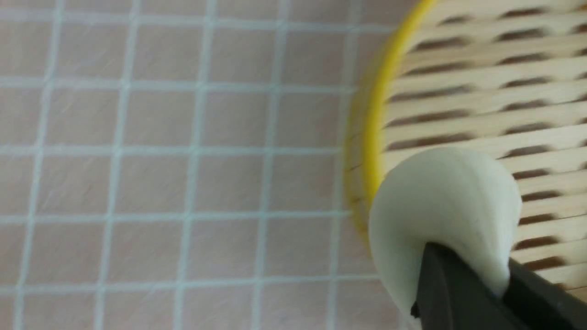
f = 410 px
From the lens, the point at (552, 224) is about 9.7 inches away.
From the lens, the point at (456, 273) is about 3.8 inches away.
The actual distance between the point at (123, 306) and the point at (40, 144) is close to 4.6 inches.
